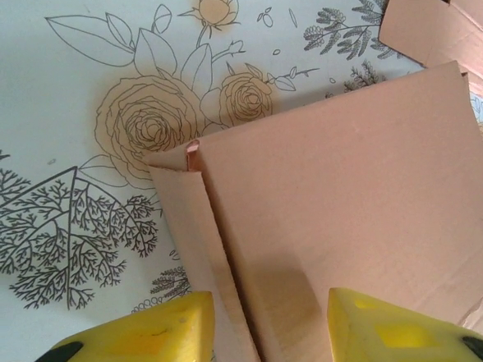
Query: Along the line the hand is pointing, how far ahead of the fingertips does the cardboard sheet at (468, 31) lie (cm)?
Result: 17 cm more.
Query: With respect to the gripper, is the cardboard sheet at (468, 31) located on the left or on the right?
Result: Pretty sure it's right.
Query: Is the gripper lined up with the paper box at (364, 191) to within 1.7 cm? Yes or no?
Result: no
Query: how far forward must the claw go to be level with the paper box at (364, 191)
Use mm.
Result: The paper box at (364, 191) is 33 mm ahead.
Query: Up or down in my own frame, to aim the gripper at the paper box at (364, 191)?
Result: Move up.
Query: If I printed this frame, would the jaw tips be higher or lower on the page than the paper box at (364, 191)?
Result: In the frame, the jaw tips appear lower than the paper box at (364, 191).
